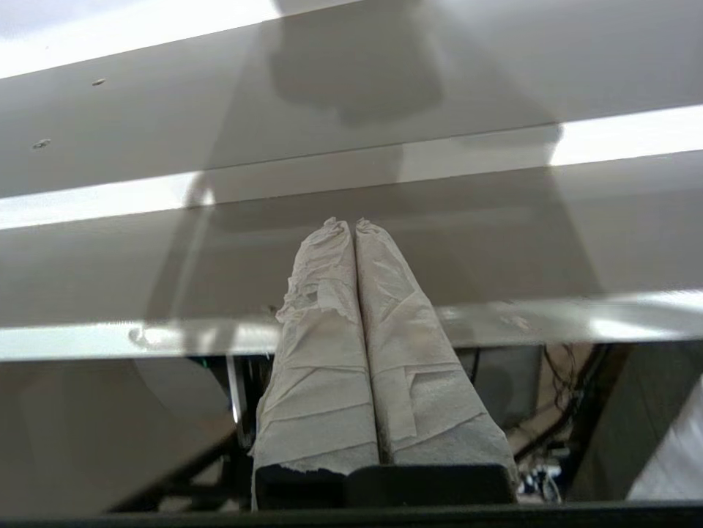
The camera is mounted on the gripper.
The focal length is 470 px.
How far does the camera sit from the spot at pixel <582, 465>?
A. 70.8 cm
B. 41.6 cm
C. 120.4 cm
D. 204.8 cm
C
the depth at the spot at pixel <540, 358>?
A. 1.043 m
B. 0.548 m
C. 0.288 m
A
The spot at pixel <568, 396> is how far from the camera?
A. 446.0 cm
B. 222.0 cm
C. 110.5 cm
C
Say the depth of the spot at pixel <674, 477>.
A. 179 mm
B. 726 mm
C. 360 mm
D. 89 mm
B
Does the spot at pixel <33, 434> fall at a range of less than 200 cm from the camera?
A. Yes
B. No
A
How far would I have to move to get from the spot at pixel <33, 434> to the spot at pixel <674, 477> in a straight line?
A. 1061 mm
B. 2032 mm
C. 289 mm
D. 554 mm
A
